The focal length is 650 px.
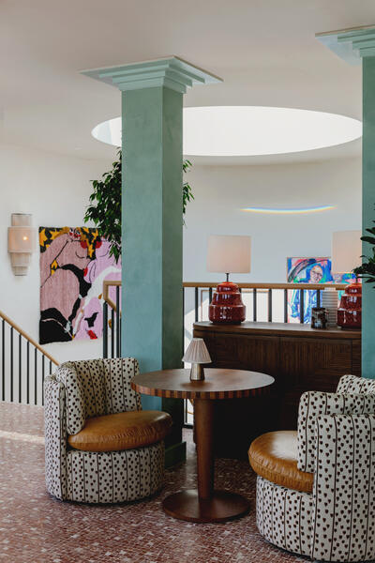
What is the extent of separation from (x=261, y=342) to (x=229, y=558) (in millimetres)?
1951

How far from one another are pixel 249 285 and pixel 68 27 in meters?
2.70

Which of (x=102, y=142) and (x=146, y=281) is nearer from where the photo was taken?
(x=146, y=281)

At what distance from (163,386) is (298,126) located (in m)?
5.56

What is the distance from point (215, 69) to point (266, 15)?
1.19 metres

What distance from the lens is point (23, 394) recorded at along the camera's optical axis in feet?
27.5

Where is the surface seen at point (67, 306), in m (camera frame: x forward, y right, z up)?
(8.81, -1.62, -0.34)

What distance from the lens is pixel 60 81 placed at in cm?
539

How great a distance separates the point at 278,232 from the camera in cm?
965

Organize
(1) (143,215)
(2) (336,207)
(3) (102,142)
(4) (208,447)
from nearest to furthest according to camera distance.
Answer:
(4) (208,447) < (1) (143,215) < (3) (102,142) < (2) (336,207)

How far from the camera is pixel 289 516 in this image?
3.46 meters

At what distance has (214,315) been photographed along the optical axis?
18.0 feet

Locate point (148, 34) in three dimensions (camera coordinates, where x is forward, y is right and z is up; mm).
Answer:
(4320, -258, 1641)

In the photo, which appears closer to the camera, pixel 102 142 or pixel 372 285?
pixel 372 285

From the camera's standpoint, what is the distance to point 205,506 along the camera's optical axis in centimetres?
409

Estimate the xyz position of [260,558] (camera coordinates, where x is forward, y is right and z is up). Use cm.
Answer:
(345, 39, -147)

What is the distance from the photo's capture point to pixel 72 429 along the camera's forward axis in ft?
13.7

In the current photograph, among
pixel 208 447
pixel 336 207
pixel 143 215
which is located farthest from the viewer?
pixel 336 207

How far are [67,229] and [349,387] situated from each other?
5733 millimetres

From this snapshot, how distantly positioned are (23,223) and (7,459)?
12.1 ft

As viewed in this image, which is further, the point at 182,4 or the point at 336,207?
the point at 336,207

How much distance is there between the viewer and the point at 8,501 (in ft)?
14.0

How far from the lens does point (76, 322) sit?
8.89m
